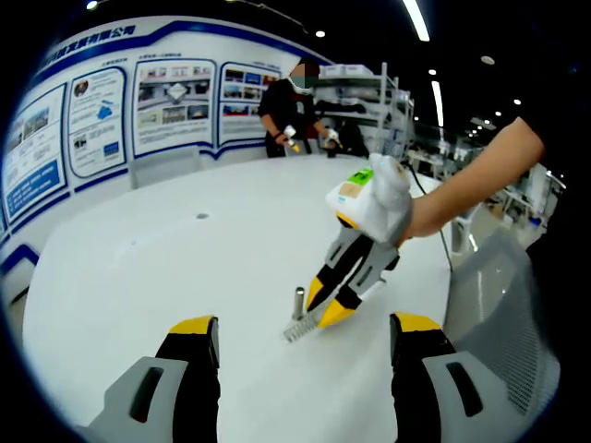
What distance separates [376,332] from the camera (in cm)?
23.2

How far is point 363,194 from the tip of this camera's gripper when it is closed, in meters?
0.111

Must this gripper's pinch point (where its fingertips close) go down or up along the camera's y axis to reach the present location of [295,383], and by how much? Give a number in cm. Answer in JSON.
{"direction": "down", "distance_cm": 11.9}

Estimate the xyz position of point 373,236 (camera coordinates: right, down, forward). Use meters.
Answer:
(0.069, 0.010, 0.177)

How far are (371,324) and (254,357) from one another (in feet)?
0.551

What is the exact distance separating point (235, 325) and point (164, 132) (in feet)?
7.032

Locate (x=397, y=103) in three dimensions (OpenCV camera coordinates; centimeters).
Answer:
(163.4, -205.8, 252.5)

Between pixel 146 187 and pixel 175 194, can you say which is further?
pixel 146 187

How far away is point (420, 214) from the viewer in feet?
0.618

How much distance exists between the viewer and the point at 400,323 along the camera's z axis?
85mm

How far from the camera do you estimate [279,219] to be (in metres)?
0.514

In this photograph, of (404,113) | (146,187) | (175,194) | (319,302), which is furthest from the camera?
(404,113)

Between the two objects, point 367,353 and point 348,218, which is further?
point 367,353

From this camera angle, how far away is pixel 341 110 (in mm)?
2184

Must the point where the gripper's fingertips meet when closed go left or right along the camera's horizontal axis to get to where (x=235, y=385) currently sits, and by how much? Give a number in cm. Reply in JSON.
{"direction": "left", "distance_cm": 7.7}

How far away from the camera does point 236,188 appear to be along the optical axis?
2.358ft

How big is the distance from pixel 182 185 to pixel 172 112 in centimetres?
148.6

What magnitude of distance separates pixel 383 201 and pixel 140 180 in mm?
1087

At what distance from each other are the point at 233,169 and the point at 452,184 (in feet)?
3.396

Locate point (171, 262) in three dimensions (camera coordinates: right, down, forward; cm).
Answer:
(-25.6, 7.2, 32.3)

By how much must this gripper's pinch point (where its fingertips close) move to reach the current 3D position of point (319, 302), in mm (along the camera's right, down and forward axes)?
(22, 41, 126)

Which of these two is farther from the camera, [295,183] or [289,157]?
[289,157]

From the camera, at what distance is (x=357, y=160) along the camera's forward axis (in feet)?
5.385

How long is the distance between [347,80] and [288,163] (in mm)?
1975

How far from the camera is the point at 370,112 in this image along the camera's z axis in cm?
217.5

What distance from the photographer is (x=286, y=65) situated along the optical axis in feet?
7.265

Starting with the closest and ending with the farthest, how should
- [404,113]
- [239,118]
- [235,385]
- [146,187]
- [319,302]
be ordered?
[235,385], [319,302], [146,187], [239,118], [404,113]
